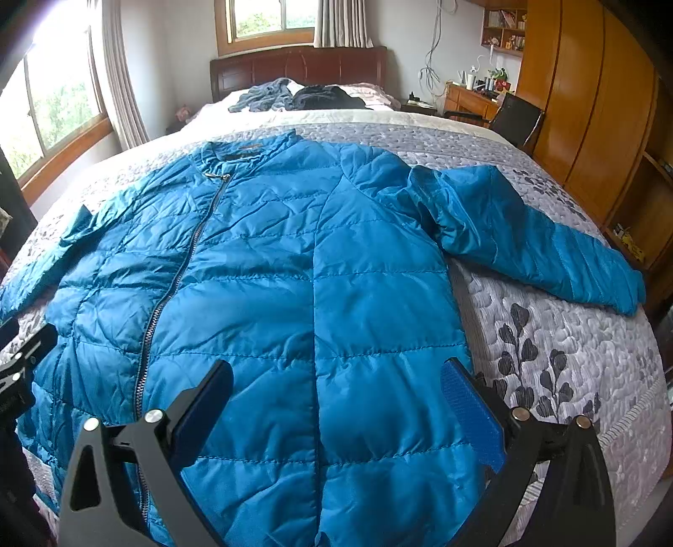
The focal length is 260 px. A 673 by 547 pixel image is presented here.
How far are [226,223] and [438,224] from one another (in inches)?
8.46

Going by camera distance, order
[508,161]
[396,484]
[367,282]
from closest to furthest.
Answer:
1. [396,484]
2. [367,282]
3. [508,161]

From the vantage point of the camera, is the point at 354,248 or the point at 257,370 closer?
the point at 257,370

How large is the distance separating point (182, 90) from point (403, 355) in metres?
3.308

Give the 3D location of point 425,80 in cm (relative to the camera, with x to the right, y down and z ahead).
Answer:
(97.1, -225.6, 201.3)

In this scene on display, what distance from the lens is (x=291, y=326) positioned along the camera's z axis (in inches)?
6.49

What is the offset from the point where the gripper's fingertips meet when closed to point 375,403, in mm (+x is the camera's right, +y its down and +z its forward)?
(21, 29, 5)

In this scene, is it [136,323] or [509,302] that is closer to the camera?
[136,323]

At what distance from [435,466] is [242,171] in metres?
0.386

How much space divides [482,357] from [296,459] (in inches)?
6.00

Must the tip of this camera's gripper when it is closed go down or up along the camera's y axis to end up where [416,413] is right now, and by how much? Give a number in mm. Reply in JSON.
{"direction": "down", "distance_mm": 35}

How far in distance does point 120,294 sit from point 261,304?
0.151 m

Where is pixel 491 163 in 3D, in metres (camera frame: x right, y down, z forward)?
(0.298, -0.239, 0.390)

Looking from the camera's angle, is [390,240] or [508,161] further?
[508,161]

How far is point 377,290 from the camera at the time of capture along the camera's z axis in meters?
0.183

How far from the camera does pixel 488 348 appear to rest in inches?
7.03

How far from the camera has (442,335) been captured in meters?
0.161

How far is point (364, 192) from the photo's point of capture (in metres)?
0.271

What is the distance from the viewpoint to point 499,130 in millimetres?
1332

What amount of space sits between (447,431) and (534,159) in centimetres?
182.4

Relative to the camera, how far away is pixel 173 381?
0.134 metres

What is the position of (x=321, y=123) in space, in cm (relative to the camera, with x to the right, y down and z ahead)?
(-3.1, -35.4, 47.9)

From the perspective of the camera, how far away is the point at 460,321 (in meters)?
0.170

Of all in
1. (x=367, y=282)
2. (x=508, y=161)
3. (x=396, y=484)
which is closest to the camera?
(x=396, y=484)

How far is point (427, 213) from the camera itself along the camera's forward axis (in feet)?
0.735

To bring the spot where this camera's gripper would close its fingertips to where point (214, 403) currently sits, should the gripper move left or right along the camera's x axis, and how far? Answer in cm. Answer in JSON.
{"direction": "left", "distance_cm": 4.8}

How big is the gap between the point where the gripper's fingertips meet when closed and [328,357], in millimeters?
24
